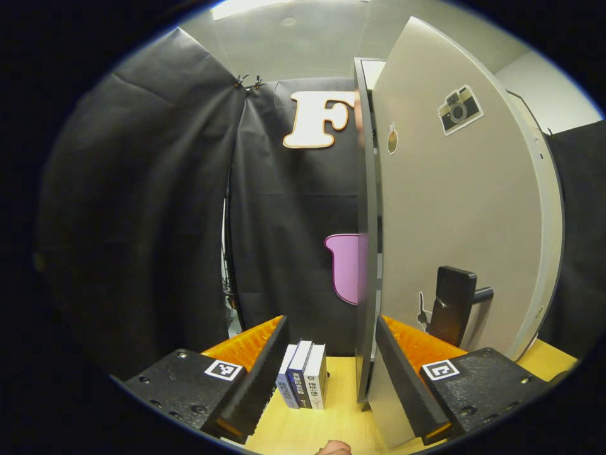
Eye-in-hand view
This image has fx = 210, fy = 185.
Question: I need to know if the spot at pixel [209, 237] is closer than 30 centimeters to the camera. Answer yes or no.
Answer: no

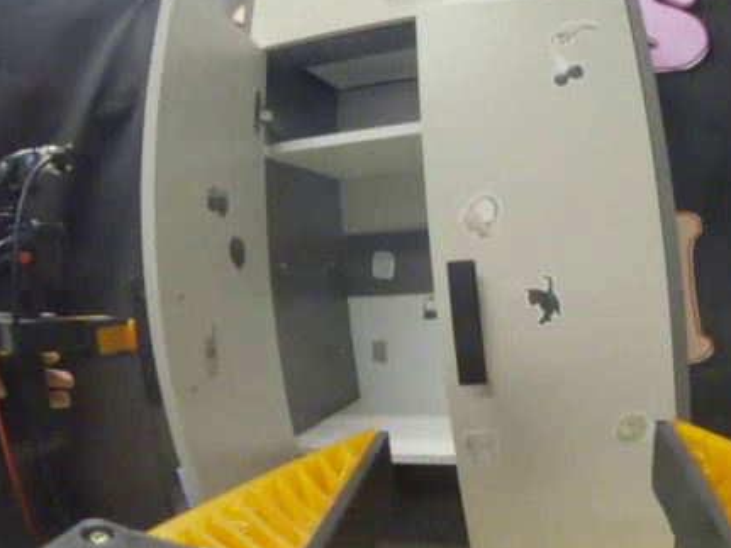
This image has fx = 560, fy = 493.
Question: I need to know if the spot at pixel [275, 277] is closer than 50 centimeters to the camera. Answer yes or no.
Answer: no

